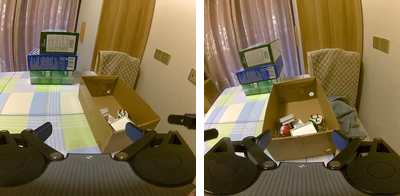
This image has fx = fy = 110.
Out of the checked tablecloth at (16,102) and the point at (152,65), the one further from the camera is the point at (152,65).
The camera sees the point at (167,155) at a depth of 5.4 cm.
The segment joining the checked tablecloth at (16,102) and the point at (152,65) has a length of 104.8 cm.
